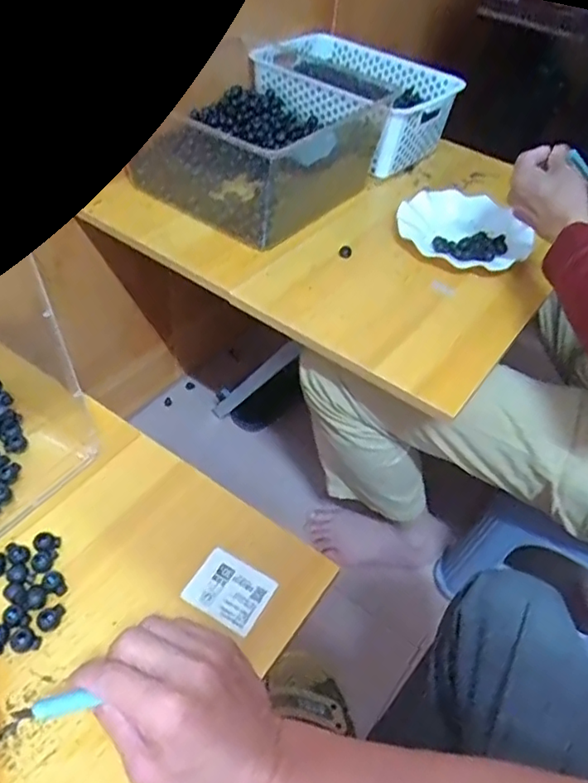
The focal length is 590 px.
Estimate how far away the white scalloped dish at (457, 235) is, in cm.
79.7
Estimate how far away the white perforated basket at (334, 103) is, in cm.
95.3
